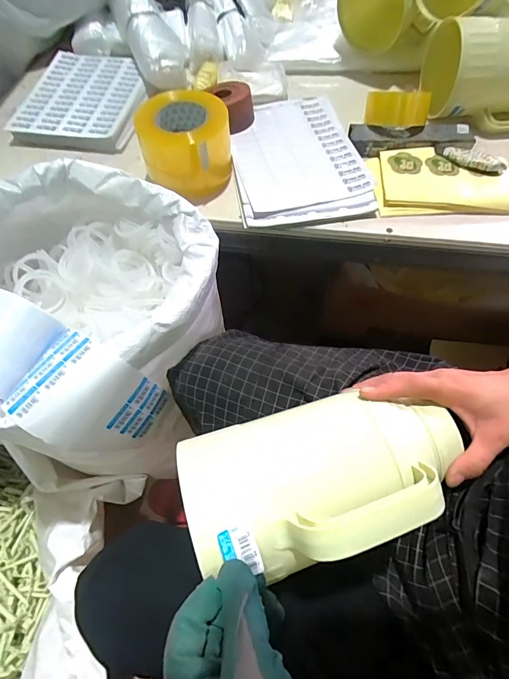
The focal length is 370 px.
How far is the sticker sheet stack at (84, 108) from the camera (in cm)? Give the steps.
Edge pixels: (5, 129), (146, 91)
Physical span ≈ 27.9 cm
Span in pixels = √((146 - 5)² + (129 - 91)²) = 146 px
Distance = focal length · physical span / span in pixels = 370 · 27.9 / 146 = 70.7 cm
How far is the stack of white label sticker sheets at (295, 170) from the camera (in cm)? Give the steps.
Edge pixels: (237, 192), (371, 174)
Physical span ≈ 22.9 cm
Span in pixels = √((371 - 237)² + (192 - 174)²) = 135 px
Distance = focal length · physical span / span in pixels = 370 · 22.9 / 135 = 62.8 cm
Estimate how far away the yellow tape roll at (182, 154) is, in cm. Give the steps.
Edge pixels: (193, 90), (193, 203)
Physical span ≈ 17.8 cm
Span in pixels = 203 - 90 = 113 px
Distance = focal length · physical span / span in pixels = 370 · 17.8 / 113 = 58.3 cm
